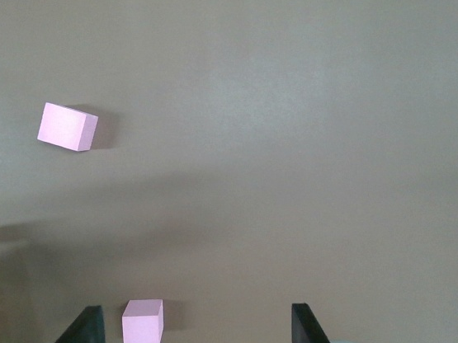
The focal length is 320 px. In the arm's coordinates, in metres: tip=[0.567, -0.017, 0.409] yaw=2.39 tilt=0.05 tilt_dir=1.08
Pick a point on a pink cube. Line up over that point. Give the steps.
Pink cube: pixel (66, 127)
Where the gripper would land: (208, 188)
Error right in the image ≈ -0.216 m
Error up in the image ≈ 0.108 m
Image right, in the arm's axes = (cos(yaw), sin(yaw)) = (cos(2.39), sin(2.39)) = (-0.731, 0.683)
Image up, in the arm's axes = (-sin(yaw), cos(yaw)) = (-0.683, -0.731)
Move = error right × image right + error up × image up = -0.216 × (-0.731, 0.683) + 0.108 × (-0.683, -0.731) = (0.084, -0.226) m
New position = tip + move = (0.567, -0.017) + (0.084, -0.226) = (0.651, -0.243) m
Distance to move = √(0.084² + (-0.226)²) = 0.241 m
Lined up before moving (within 0.02 m)? 0.241 ≥ 0.02, so no
